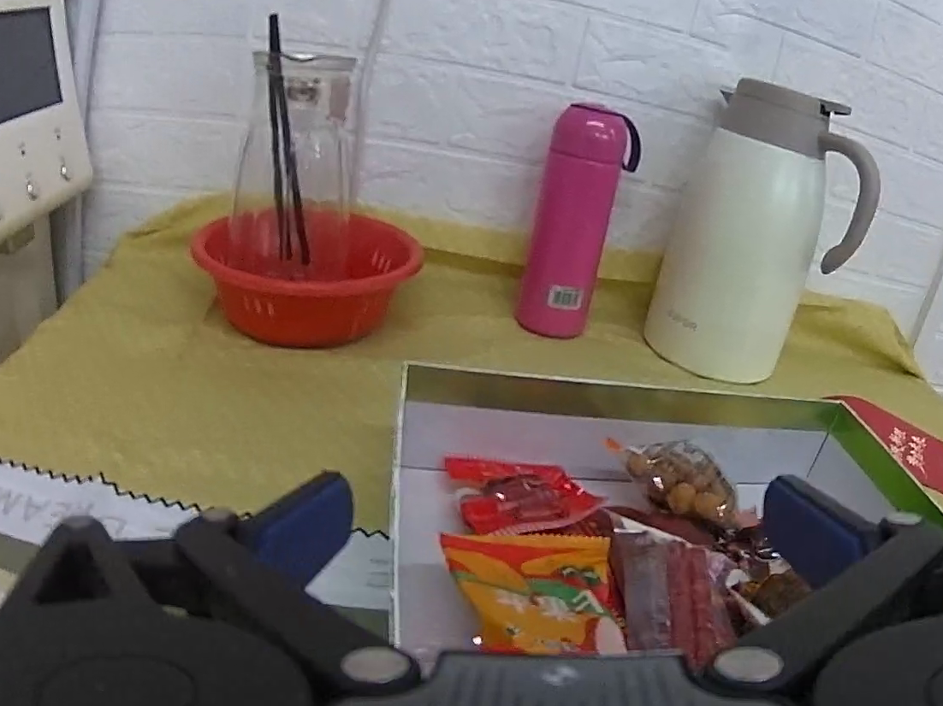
If you stretched a string from the red basket at (286, 314) straight to the cream thermos jug at (747, 228), how long would it be? (Unit: metres) Use a full sentence.
Answer: As the crow flies, the red basket at (286, 314) to the cream thermos jug at (747, 228) is 0.367 m.
Ignore everything else; how wide is the pink bottle? (Unit: metres) Tell me briefly.
Answer: The pink bottle has a width of 0.062 m.
What's the camera's distance to the orange snack bag? (Unit: metres) Use a full sentence.
Answer: From where the picture was taken, the orange snack bag is about 0.225 m away.
How long is the pink bottle at its longest point? (Unit: metres) Tell me briefly.
Answer: Tip to tip, the pink bottle measures about 0.202 m.
